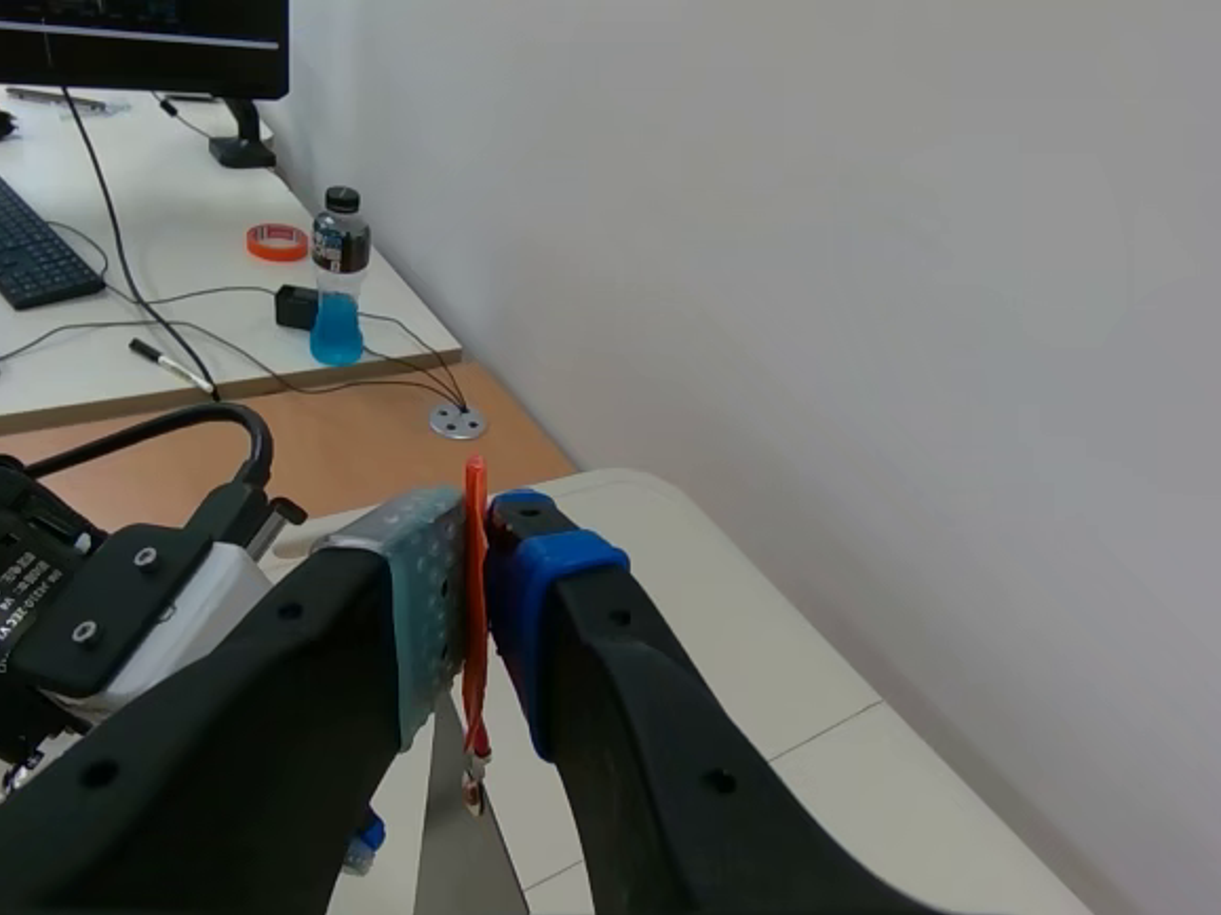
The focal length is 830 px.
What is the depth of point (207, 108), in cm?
164.4
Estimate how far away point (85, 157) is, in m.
1.369
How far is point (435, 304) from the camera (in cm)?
124.4
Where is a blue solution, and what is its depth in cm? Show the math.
Position in the image: (338, 338)
Opposite edges: (336, 294), (336, 365)
Apparent size = 365 − 294 = 71 px
Physical size ≈ 9.2 cm
Depth = focal length × physical size / apparent size = 830 × 9.2 / 71 = 107.5 cm
